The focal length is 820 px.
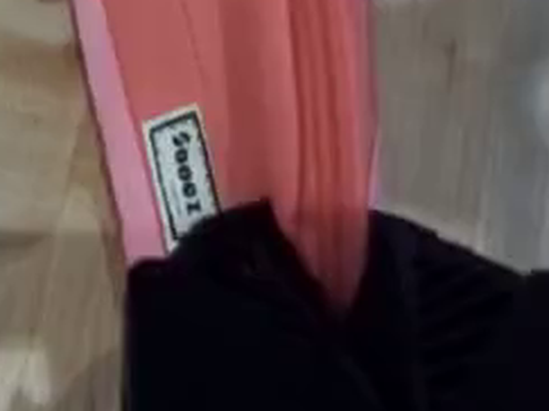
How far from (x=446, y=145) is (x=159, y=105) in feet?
0.401

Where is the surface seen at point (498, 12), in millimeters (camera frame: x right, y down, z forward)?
(78, -69, 312)

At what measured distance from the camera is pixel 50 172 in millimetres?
252

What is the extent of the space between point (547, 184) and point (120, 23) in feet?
0.543

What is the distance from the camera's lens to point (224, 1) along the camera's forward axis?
198mm

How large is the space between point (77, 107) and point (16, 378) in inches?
3.42

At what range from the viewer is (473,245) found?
0.959ft

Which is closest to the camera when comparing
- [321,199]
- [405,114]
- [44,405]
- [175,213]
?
[321,199]

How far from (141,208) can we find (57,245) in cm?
4.8

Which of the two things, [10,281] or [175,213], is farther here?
[10,281]

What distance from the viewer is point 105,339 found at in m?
0.249

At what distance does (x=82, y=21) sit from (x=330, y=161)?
0.083 meters

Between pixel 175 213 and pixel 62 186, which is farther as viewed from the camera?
pixel 62 186

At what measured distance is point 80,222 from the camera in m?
0.252

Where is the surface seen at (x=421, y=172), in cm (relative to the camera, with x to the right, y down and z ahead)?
(4.8, -1.1, 29.1)

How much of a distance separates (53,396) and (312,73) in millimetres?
126

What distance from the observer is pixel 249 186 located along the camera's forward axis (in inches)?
7.73

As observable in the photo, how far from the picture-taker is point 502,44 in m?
0.310

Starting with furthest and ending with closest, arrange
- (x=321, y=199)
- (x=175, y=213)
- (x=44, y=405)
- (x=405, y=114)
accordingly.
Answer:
(x=405, y=114) → (x=44, y=405) → (x=175, y=213) → (x=321, y=199)

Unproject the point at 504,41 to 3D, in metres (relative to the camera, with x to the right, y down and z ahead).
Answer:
(0.079, -0.058, 0.310)

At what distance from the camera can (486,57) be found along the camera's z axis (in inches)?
12.08

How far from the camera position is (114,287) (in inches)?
9.93

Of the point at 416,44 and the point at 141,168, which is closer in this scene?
the point at 141,168
